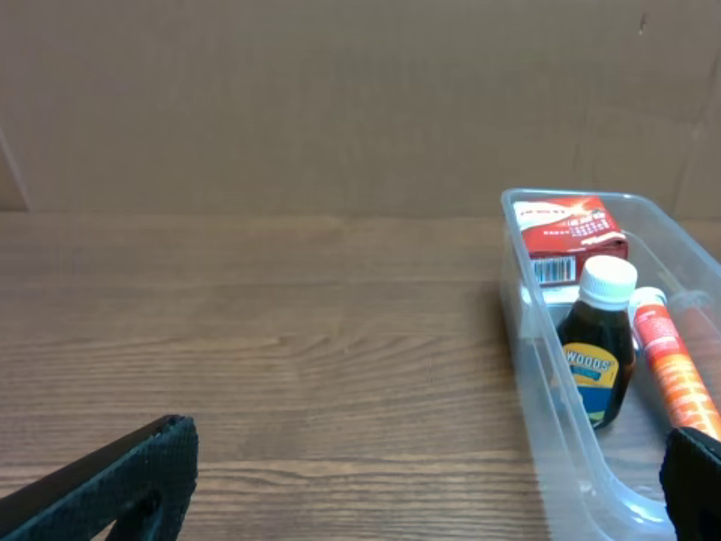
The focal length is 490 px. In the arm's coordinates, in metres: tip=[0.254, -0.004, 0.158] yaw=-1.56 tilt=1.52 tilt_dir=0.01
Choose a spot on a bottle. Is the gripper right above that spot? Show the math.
Bottle: at (600, 341)
Going straight down, the gripper lands: below the picture
Gap right in the picture: about 0.106 m
Gap up in the picture: about 0.162 m
Picture right, in the arm's axes = (cos(yaw), sin(yaw)) = (cos(-1.56), sin(-1.56)) = (0.011, -1.000)
Picture up, in the arm's axes = (-sin(yaw), cos(yaw)) = (1.000, 0.011)
Move = gap right * picture right + gap up * picture up = 0.106 * (0.011, -1.000) + 0.162 * (1.000, 0.011) = (0.163, -0.104) m
Goal = tip + move = (0.254, -0.004) + (0.163, -0.104) = (0.417, -0.108) m
Distance to move = sqrt(0.163^2 + (-0.104)^2) = 0.193 m
Lined up (within 0.02 m)? 0.193 >= 0.02, so no
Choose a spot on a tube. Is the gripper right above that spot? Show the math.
Tube: at (682, 376)
Going straight down, the gripper lands: below the picture
Gap right in the picture: about 0.171 m
Gap up in the picture: about 0.173 m
Picture right, in the arm's axes = (cos(yaw), sin(yaw)) = (cos(-1.56), sin(-1.56)) = (0.011, -1.000)
Picture up, in the arm's axes = (-sin(yaw), cos(yaw)) = (1.000, 0.011)
Move = gap right * picture right + gap up * picture up = 0.171 * (0.011, -1.000) + 0.173 * (1.000, 0.011) = (0.175, -0.169) m
Goal = tip + move = (0.254, -0.004) + (0.175, -0.169) = (0.429, -0.173) m
Distance to move = sqrt(0.175^2 + (-0.169)^2) = 0.243 m
Lined up (within 0.02 m)? 0.243 >= 0.02, so no
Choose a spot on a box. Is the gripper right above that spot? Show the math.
Box: at (574, 238)
Going straight down, the gripper lands: below the picture
Gap right in the picture: about 0.107 m
Gap up in the picture: about 0.246 m
Picture right, in the arm's axes = (cos(yaw), sin(yaw)) = (cos(-1.56), sin(-1.56)) = (0.011, -1.000)
Picture up, in the arm's axes = (-sin(yaw), cos(yaw)) = (1.000, 0.011)
Move = gap right * picture right + gap up * picture up = 0.107 * (0.011, -1.000) + 0.246 * (1.000, 0.011) = (0.247, -0.104) m
Goal = tip + move = (0.254, -0.004) + (0.247, -0.104) = (0.501, -0.108) m
Distance to move = sqrt(0.247^2 + (-0.104)^2) = 0.268 m
Lined up (within 0.02 m)? 0.268 >= 0.02, so no
